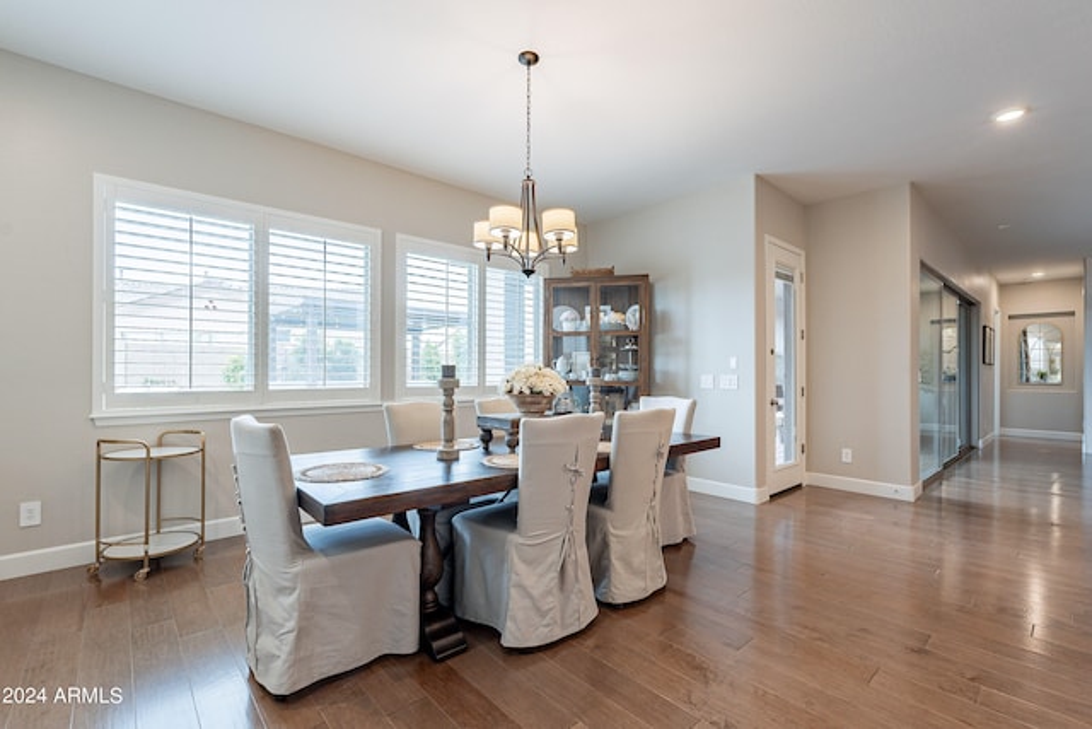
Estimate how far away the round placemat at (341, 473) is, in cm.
221.5
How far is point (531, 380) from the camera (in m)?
2.782
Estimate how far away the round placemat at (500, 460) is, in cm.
252.3
